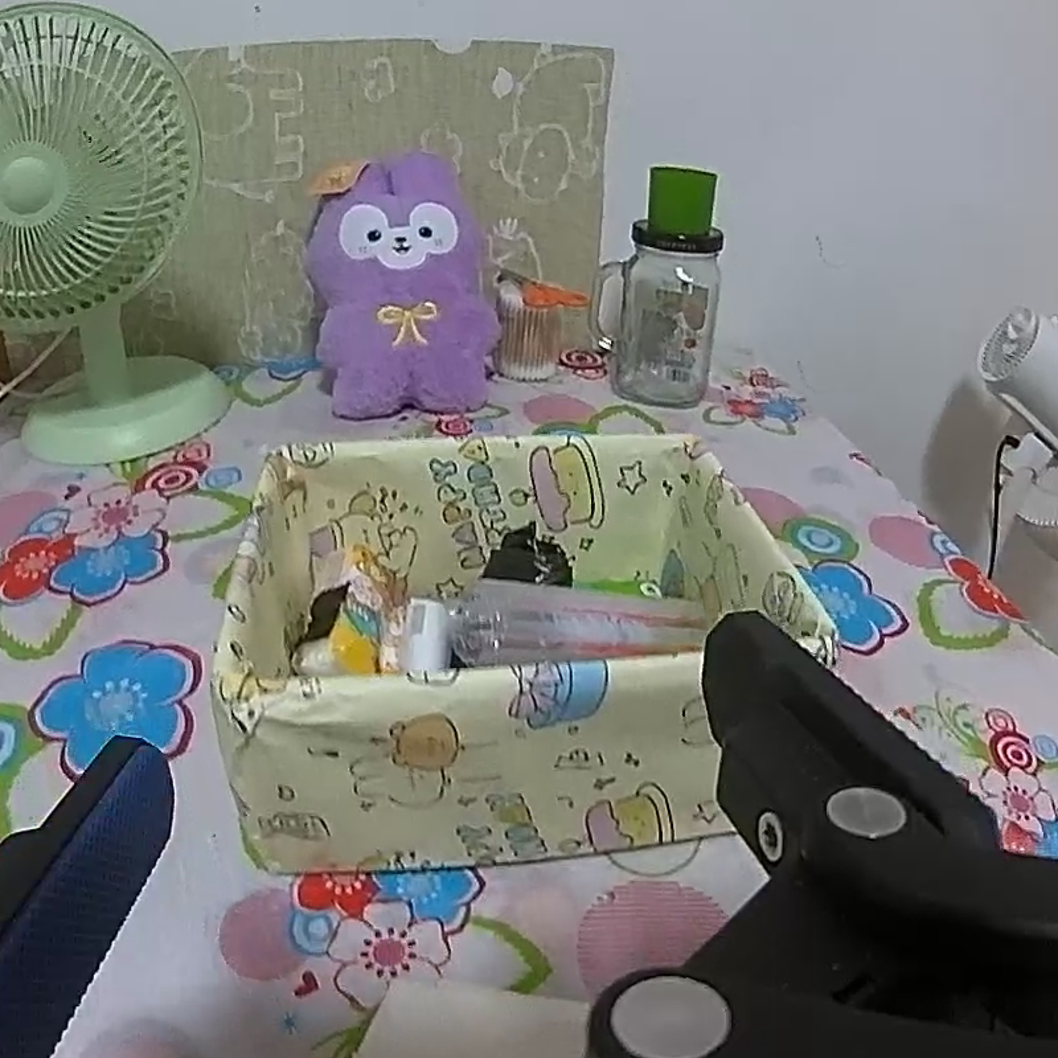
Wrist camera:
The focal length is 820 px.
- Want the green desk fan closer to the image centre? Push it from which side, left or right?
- Left.
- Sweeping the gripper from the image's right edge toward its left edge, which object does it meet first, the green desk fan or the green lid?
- The green lid.
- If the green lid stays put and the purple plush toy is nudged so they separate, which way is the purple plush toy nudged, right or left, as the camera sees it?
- Left.
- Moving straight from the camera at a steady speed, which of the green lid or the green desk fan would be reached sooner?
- The green desk fan.
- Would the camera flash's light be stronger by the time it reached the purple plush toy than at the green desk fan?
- No.
